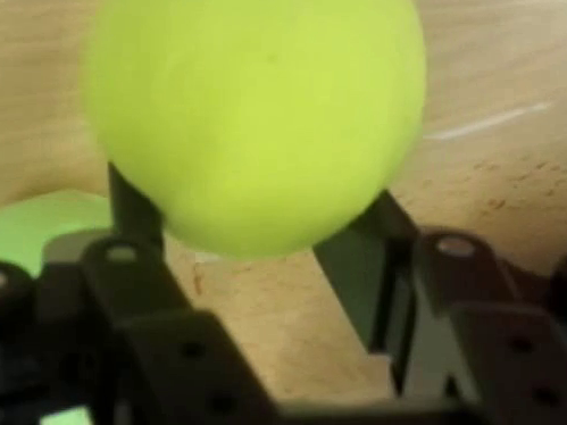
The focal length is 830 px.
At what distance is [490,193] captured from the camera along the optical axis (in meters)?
0.279

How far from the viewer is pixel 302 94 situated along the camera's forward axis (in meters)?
0.132

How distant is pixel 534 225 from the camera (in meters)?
0.290

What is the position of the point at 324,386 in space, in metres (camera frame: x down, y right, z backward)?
(0.062, 0.013, -0.308)

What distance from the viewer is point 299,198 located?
139 mm

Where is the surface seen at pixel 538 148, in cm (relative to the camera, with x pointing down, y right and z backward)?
(-2.0, 7.5, -27.3)

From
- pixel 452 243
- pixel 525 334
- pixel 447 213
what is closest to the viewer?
pixel 525 334

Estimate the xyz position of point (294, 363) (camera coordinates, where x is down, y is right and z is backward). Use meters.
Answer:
(0.053, 0.003, -0.300)

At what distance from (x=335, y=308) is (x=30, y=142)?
11.9 centimetres

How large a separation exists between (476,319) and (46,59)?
15.3 centimetres

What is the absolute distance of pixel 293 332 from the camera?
0.958 ft

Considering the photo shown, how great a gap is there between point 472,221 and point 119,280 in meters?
0.186

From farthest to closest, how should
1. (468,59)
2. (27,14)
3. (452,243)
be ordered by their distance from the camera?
(468,59) → (27,14) → (452,243)

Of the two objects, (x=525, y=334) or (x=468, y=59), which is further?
(x=468, y=59)

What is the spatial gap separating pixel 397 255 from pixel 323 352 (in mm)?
168

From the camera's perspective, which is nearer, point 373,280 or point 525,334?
point 525,334

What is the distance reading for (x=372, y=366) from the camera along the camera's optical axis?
308 mm

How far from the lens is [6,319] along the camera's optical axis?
10.8 cm

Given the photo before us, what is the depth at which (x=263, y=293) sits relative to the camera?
0.280 metres

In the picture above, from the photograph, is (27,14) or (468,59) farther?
(468,59)

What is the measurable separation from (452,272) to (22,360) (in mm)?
61

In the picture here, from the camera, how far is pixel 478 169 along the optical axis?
0.273 m

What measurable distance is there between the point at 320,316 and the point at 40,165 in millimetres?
110
